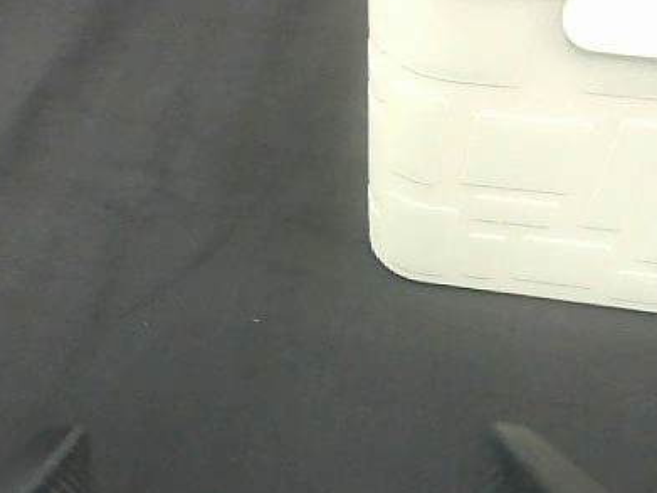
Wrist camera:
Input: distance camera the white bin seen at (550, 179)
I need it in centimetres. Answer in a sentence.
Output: That's 38.3 centimeters.
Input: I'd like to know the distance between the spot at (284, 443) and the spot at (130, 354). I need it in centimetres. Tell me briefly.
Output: Somewhere around 9.4 centimeters.
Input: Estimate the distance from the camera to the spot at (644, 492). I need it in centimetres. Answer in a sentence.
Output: The depth is 38.8 centimeters.
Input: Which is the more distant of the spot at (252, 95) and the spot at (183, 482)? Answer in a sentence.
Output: I'd go with the spot at (252, 95).
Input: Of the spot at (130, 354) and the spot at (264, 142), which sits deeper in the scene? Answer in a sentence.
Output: It would be the spot at (264, 142).
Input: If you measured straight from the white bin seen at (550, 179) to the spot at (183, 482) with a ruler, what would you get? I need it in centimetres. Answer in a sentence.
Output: My estimate is 21.5 centimeters.
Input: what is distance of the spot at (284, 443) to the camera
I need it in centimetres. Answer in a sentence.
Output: The depth is 39.7 centimeters.
